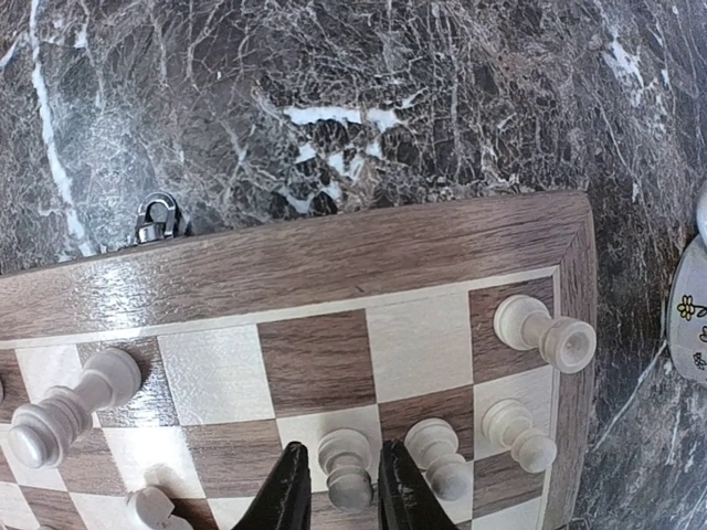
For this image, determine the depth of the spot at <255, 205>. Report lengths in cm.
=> 12.3 cm or so.
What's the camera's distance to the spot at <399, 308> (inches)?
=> About 4.1 in from the camera.
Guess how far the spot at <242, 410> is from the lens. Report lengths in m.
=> Around 0.104 m.
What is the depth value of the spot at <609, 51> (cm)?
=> The camera is 12.8 cm from the spot at <609, 51>.
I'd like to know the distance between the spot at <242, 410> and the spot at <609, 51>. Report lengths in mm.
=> Somewhere around 213 mm.
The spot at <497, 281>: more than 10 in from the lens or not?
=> nope
